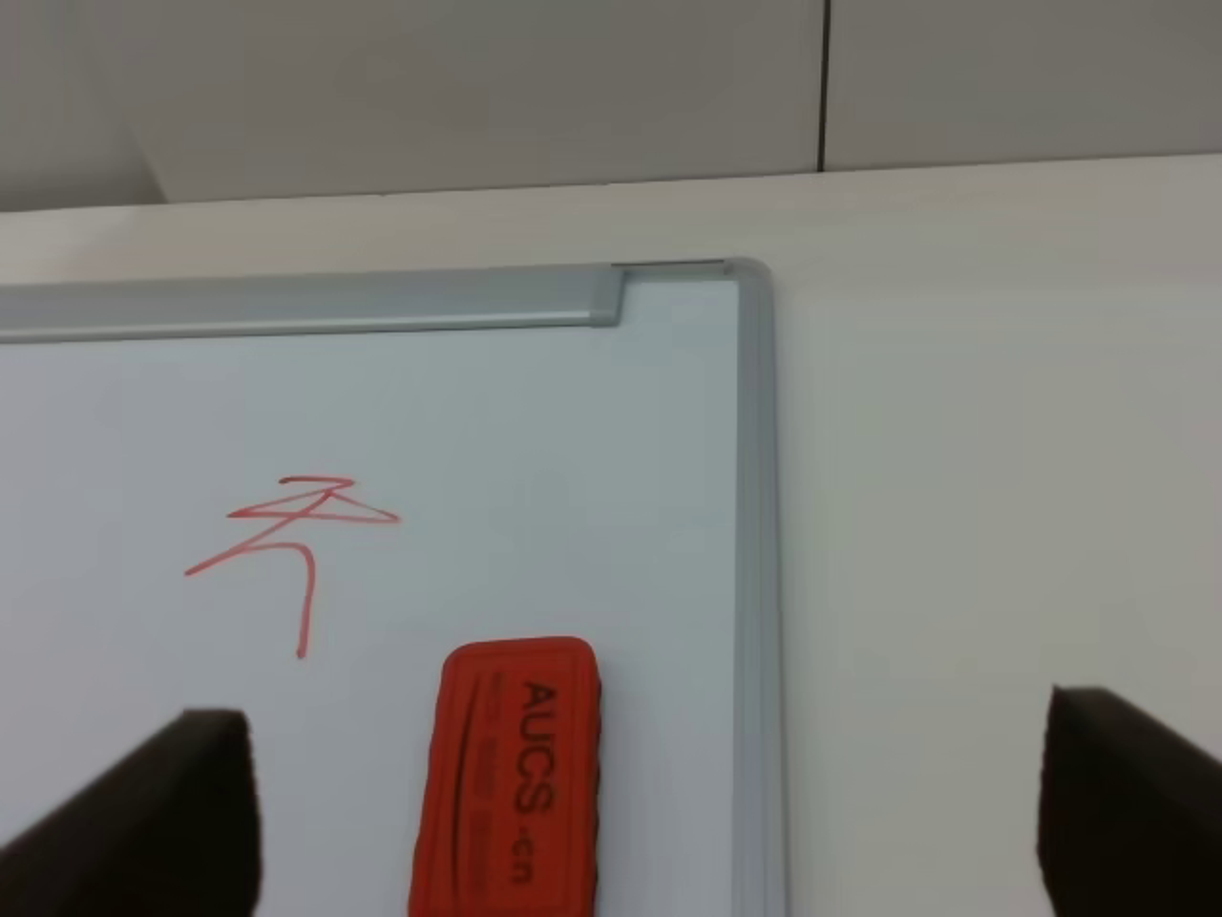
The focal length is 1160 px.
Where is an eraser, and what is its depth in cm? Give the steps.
Pixel: (506, 784)
Opposite edges: (429, 775), (599, 778)
Apparent size = √((599 − 429)² + (778 − 775)²) = 170 px
True size ≈ 5.8 cm
Distance from the camera = focal length × true size / apparent size = 1160 × 5.8 / 170 = 39.6 cm
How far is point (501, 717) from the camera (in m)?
0.410
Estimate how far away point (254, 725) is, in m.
0.438
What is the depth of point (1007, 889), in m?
0.370
